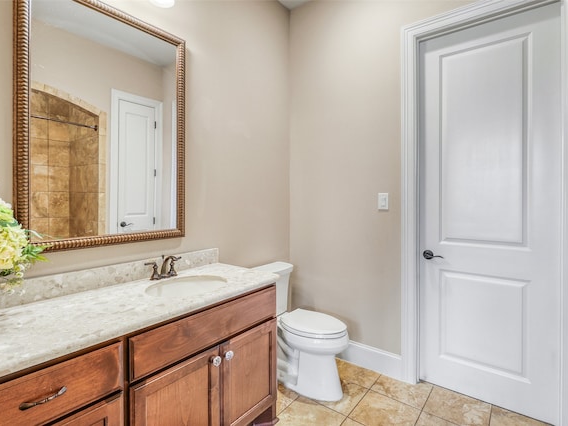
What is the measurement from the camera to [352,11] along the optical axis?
227 centimetres

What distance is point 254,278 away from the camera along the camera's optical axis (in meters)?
1.58

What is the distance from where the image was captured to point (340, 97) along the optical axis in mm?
2343

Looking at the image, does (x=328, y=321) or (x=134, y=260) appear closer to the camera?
(x=134, y=260)

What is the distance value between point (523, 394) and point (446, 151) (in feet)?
4.69

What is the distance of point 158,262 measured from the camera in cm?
169

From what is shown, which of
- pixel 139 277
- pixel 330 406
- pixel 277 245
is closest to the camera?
pixel 139 277

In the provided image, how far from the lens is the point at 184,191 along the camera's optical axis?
1.82 metres

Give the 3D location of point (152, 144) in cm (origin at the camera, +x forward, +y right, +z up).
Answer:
(167, -68, 35)

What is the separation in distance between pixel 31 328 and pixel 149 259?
0.69 metres

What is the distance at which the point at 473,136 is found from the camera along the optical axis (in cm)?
193

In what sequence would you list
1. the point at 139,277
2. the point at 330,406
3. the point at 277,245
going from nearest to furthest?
the point at 139,277 → the point at 330,406 → the point at 277,245

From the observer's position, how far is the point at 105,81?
4.85 feet

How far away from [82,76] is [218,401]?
1.50 m

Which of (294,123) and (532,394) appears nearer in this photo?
(532,394)

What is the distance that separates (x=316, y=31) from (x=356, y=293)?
6.43 ft

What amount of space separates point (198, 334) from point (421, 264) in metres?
1.51

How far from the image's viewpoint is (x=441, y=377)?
2.08 metres

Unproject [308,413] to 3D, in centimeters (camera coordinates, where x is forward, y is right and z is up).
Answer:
(182, 14, -112)

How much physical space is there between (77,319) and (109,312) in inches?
3.8

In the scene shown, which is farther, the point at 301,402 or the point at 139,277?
the point at 301,402

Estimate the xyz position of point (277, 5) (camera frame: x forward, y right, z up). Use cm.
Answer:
(246, -5, 157)

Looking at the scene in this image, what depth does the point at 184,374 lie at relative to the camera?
1199 mm
